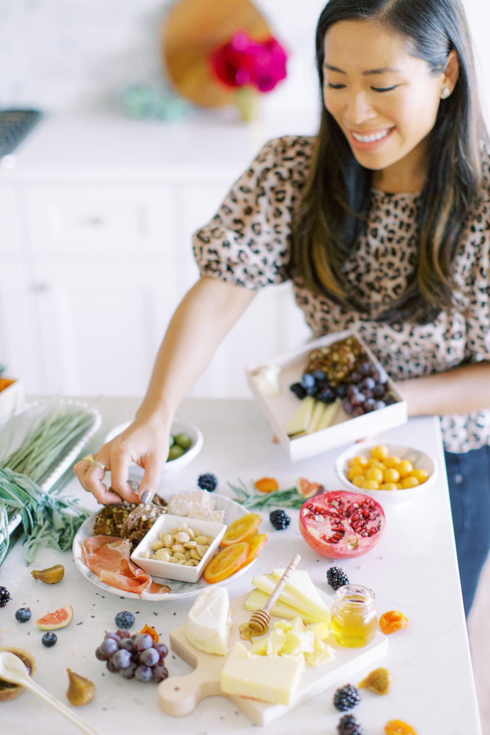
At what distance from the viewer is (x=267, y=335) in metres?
3.06

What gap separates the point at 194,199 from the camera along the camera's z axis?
111 inches

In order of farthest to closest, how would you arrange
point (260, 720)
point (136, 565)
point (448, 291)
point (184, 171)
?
point (184, 171) → point (448, 291) → point (136, 565) → point (260, 720)

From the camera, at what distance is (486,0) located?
2.99 m

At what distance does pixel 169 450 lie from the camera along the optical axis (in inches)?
58.9

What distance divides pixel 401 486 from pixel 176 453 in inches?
17.1

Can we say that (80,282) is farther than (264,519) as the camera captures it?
Yes

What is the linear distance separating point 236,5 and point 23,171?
1.11 metres

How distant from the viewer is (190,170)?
277cm

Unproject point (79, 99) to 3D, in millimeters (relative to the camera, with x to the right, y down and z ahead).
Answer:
(-723, -1173, 3375)

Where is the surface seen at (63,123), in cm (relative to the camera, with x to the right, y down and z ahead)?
(-77, -104, 328)

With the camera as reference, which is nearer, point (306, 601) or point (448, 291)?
point (306, 601)

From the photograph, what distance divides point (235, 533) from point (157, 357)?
49 cm

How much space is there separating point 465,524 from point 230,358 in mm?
1519

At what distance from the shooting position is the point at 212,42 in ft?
10.3

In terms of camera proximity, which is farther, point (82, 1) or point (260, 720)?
point (82, 1)

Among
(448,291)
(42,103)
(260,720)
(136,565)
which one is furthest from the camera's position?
(42,103)

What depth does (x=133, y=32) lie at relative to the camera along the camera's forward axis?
3.23 metres

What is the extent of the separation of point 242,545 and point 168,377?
0.44 meters

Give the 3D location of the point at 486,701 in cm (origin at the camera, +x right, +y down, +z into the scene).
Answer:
(68, 94, 217)

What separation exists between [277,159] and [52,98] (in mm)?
2030

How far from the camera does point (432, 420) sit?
1638 mm

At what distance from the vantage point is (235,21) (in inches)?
123
